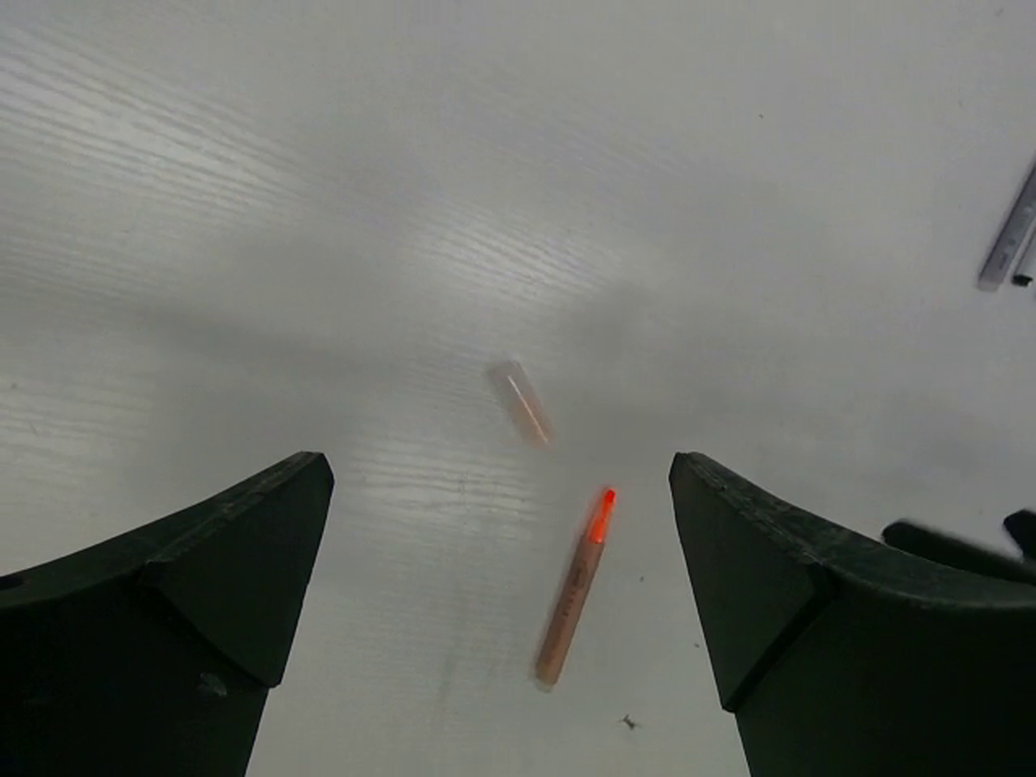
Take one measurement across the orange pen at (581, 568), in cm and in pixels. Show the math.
Physical span: about 10.6 cm
Edge pixels: (541, 684), (610, 489)
Apparent span = sqrt((610 - 541)^2 + (684 - 489)^2) = 207 px
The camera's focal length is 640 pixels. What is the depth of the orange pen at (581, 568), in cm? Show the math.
Depth = focal length * physical span / apparent span = 640 * 10.6 / 207 = 32.8 cm
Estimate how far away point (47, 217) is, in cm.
20.0
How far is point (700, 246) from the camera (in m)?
0.30
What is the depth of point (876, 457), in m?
0.38
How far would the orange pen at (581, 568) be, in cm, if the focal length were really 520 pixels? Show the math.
Depth = focal length * physical span / apparent span = 520 * 10.6 / 207 = 26.6 cm
